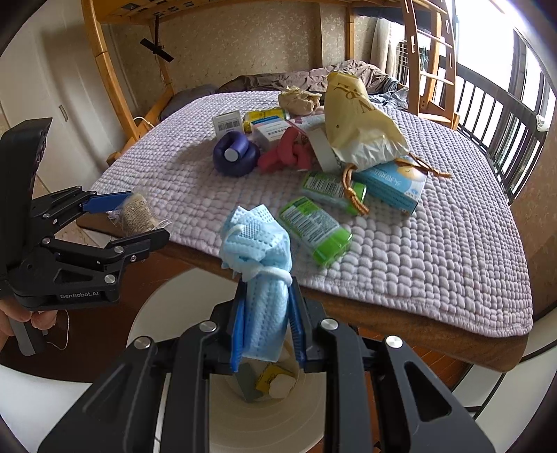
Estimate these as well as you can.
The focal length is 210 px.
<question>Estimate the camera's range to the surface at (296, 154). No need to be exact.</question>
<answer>~0.22 meters</answer>
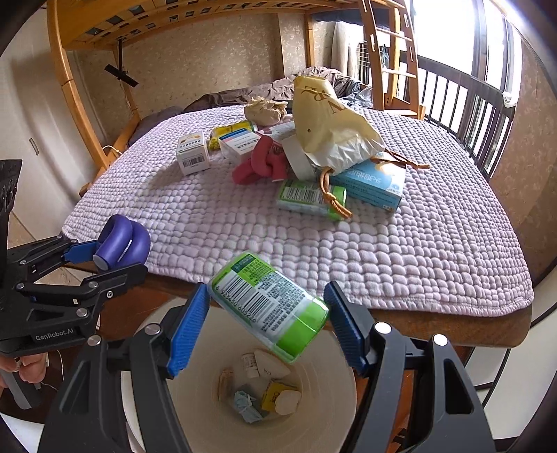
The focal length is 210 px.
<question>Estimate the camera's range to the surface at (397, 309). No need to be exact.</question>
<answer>~0.14 meters</answer>
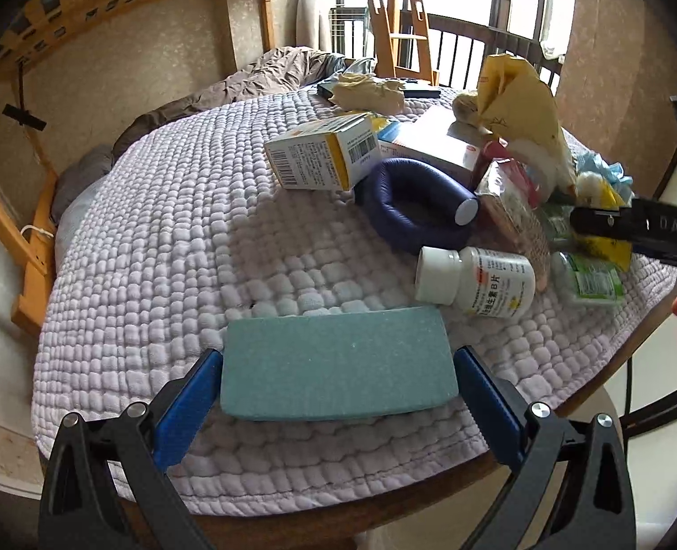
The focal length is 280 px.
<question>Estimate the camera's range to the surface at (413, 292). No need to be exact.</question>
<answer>~0.13 meters</answer>
